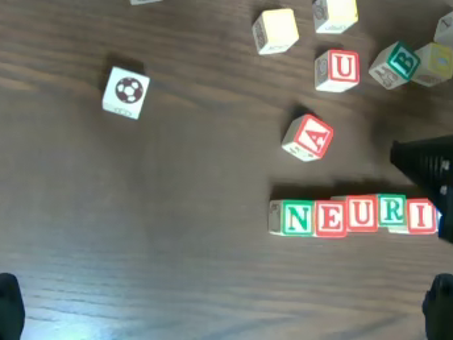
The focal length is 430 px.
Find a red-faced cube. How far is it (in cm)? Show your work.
Position in the image: (339, 62)
Edge pixels: (315, 71), (358, 71)
Apparent span = 358 - 315 = 43 px
Physical span ≈ 3.9 cm
Distance from the camera = focal length * physical span / apparent span = 430 * 3.9 / 43 = 39.0 cm
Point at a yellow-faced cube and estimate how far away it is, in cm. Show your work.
Position in the image: (274, 28)
Edge pixels: (254, 35), (297, 27)
Apparent span = sqrt((297 - 254)^2 + (35 - 27)^2) = 44 px
Physical span ≈ 3.9 cm
Distance from the camera = focal length * physical span / apparent span = 430 * 3.9 / 44 = 38.1 cm
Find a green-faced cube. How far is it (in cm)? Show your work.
Position in the image: (291, 212)
Edge pixels: (269, 218), (312, 218)
Apparent span = 312 - 269 = 43 px
Physical span ≈ 3.7 cm
Distance from the camera = focal length * physical span / apparent span = 430 * 3.7 / 43 = 37.0 cm
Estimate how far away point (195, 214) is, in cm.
36.8
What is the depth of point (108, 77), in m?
0.37
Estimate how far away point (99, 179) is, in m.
0.35
